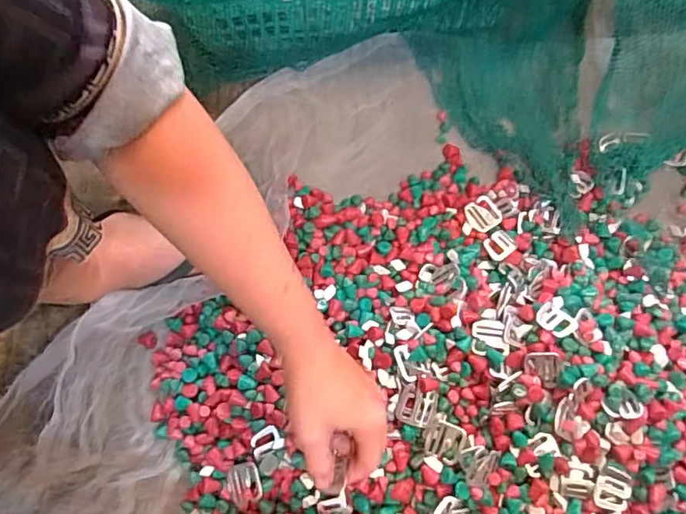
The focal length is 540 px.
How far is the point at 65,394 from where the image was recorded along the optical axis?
0.47m

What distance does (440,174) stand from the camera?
22.59 inches

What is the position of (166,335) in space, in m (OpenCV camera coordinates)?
(-0.173, 0.077, 0.533)

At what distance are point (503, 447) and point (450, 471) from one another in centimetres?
5.0

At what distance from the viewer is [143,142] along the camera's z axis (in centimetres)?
30.5

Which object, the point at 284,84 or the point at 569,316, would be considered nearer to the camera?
the point at 569,316

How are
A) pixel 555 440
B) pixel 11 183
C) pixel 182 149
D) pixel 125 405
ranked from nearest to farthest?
pixel 11 183 < pixel 182 149 < pixel 555 440 < pixel 125 405

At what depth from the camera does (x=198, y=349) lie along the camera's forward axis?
527 millimetres

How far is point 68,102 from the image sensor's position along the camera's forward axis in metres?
0.27

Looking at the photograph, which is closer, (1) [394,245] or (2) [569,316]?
(2) [569,316]

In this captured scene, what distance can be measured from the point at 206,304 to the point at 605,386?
0.38 m

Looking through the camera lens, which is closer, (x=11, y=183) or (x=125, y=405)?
(x=11, y=183)

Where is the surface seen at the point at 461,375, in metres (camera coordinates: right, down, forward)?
(0.105, 0.106, 0.478)

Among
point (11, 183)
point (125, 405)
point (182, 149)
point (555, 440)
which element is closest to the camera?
point (11, 183)

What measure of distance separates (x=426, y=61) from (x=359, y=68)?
0.07 m

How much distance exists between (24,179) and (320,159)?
0.35 metres

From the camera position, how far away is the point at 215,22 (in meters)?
0.52

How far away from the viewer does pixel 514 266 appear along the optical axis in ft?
1.70

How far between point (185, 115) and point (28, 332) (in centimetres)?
36.0

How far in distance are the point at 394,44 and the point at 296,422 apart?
0.43 m

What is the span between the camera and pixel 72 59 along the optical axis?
0.25 meters

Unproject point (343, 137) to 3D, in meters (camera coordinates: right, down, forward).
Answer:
(0.001, -0.128, 0.575)

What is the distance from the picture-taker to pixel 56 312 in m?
0.55
